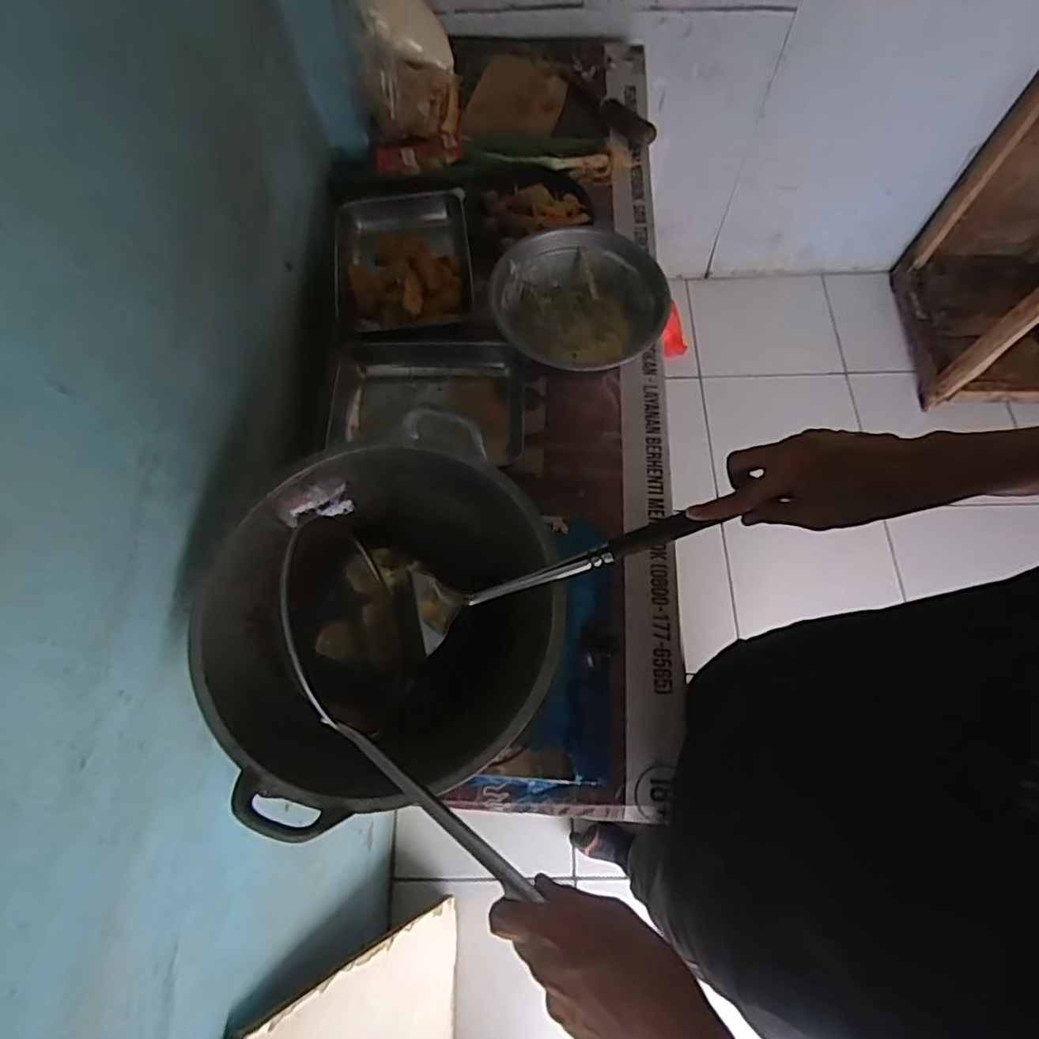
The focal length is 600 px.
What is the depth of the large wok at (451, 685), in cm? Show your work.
Edge pixels: (189, 675), (556, 552)
True span ≈ 36.6 cm
Span in pixels = √((556 − 189)² + (675 − 552)²) = 387 px
Distance = focal length × true span / span in pixels = 600 × 36.6 / 387 = 56.7 cm
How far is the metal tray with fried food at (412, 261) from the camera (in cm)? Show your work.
Edge pixels: (403, 194), (403, 330)
True span ≈ 20.9 cm
Span in pixels = 330 − 194 = 136 px
Distance = focal length × true span / span in pixels = 600 × 20.9 / 136 = 92.2 cm
